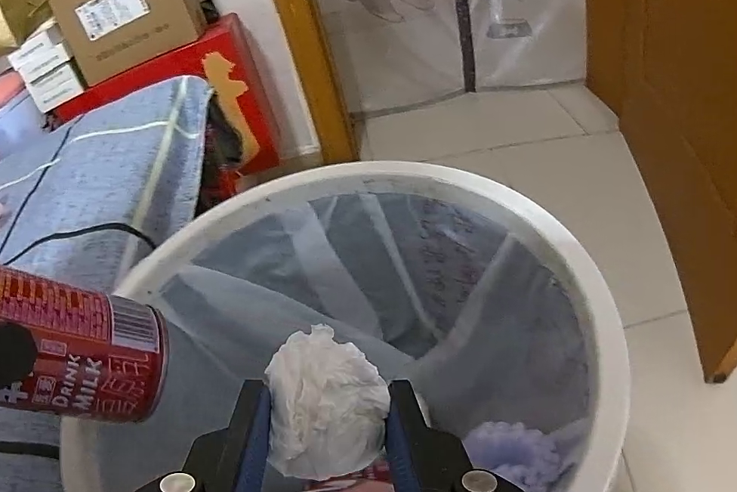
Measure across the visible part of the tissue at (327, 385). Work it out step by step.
True size ≈ 4.0 cm
Edges: (326, 325), (330, 478)
Apparent size = √((330 − 326)² + (478 − 325)²) = 153 px
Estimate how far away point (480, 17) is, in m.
1.102
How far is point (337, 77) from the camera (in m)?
1.043
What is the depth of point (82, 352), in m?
0.142
